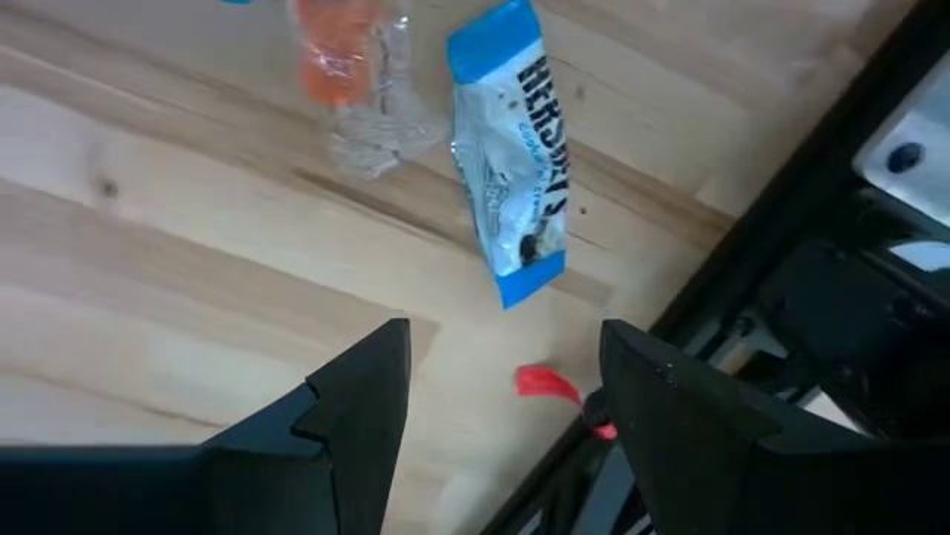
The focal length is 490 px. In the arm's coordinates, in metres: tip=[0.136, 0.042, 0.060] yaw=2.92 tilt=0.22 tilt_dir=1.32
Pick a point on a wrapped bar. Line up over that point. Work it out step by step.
Wrapped bar: pixel (511, 149)
Going straight down, the gripper lands at: (507, 231)
Offset right in the image ≈ 0.000 m
Offset up in the image ≈ 0.026 m
Image right, in the arm's axes = (cos(yaw), sin(yaw)) = (cos(2.92), sin(2.92)) = (-0.976, 0.220)
Image up, in the arm's axes = (-sin(yaw), cos(yaw)) = (-0.220, -0.976)
Move = offset right × image right + offset up × image up = 0.000 × (-0.976, 0.220) + 0.026 × (-0.220, -0.976) = (-0.006, -0.025) m
Target = tip + move = (0.136, 0.042) + (-0.006, -0.025) = (0.130, 0.017) m
Distance to move = √((-0.006)² + (-0.025)²) = 0.026 m
Lined up before moving (within 0.02 m)? 0.026 ≥ 0.02, so no
